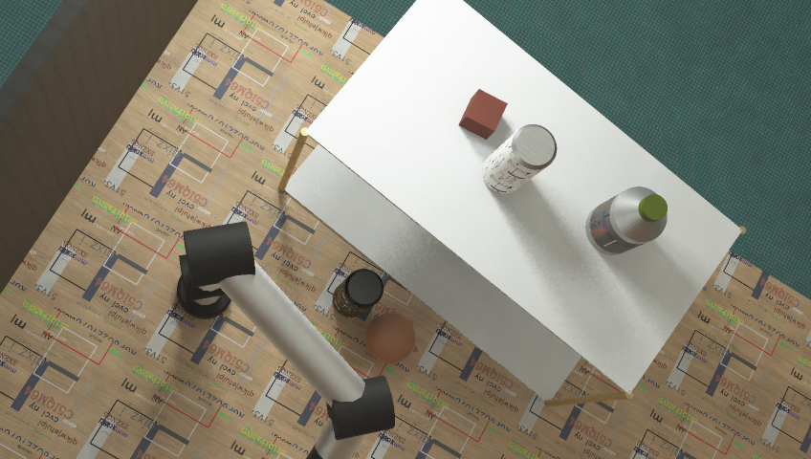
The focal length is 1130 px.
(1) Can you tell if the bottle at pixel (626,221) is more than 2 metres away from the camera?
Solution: No
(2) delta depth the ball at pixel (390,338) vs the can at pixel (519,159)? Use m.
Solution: Estimated 0.32 metres.
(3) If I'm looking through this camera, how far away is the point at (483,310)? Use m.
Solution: Somewhere near 1.68 metres.
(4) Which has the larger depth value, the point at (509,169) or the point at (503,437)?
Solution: The farther one is the point at (503,437).
